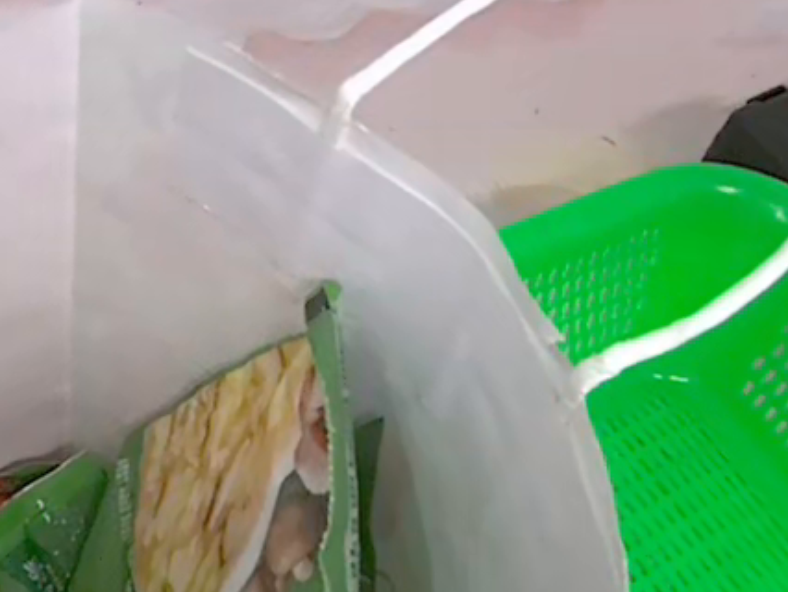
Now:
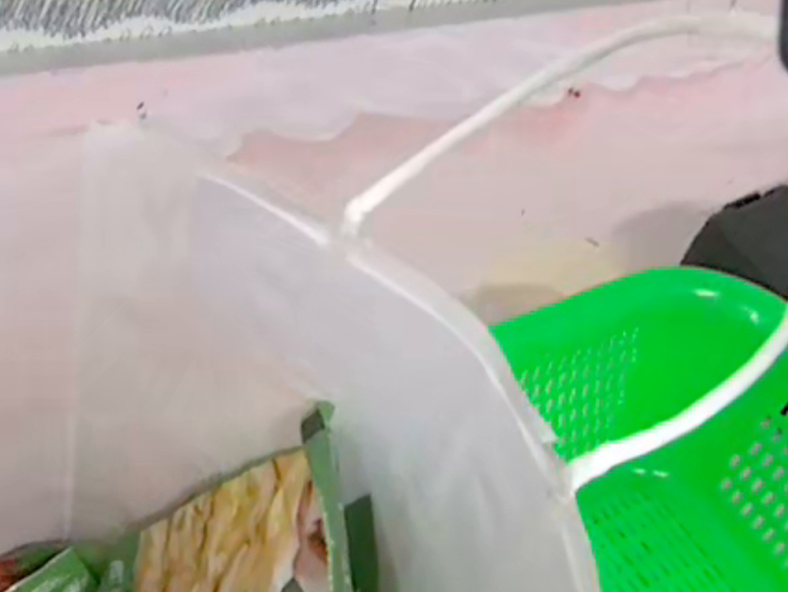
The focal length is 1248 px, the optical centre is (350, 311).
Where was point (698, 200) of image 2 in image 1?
[720, 95]
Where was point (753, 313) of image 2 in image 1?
[778, 210]
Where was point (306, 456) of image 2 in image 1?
[310, 341]
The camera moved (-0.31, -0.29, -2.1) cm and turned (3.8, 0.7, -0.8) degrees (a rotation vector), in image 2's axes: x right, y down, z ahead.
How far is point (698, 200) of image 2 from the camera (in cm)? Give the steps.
Same point in image 1: (720, 95)
Lens distortion: small, but non-square pixels can throw off triangulation
Depth ~ 75.6 cm
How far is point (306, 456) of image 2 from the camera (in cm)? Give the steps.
Same point in image 1: (310, 341)
Lens distortion: small, but non-square pixels can throw off triangulation
Depth ~ 31.3 cm
